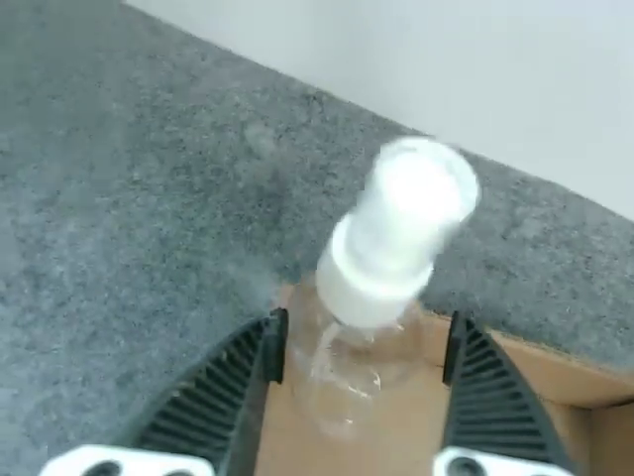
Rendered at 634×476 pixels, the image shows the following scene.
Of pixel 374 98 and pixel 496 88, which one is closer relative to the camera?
pixel 496 88

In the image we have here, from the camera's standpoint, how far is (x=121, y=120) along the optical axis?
0.892 feet

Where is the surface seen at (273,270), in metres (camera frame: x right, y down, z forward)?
(-0.028, 0.016, 0.230)

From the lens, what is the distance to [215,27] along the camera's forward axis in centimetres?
30.5

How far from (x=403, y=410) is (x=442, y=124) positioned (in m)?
0.168

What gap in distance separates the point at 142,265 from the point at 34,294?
50mm

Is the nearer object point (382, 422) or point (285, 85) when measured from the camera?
point (382, 422)

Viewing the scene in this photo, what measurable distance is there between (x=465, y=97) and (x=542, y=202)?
0.076m

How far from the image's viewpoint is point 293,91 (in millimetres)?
294

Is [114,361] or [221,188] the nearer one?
[114,361]

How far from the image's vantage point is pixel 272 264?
23.1 centimetres

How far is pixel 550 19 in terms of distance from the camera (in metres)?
0.198

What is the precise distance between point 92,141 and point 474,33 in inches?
8.60

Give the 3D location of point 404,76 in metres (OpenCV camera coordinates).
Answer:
(0.045, -0.094, 0.262)

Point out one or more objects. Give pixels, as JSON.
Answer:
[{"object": "clear bottle", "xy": [347, 382]}]

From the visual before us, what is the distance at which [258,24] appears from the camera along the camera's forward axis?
28.6cm

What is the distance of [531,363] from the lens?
0.179 metres

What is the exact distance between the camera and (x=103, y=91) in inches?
11.11
